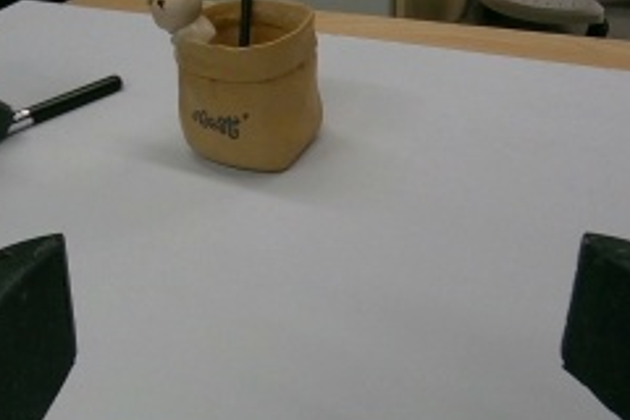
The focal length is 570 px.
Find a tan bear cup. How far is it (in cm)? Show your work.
Position in the image: (250, 98)
Opposite edges: (178, 88), (317, 81)
Apparent size = √((317 − 178)² + (88 − 81)²) = 139 px
True size ≈ 7.7 cm
Distance from the camera = focal length × true size ÷ apparent size = 570 × 7.7 ÷ 139 = 31.6 cm
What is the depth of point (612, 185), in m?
0.282
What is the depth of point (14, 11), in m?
0.637
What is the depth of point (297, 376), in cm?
22.0
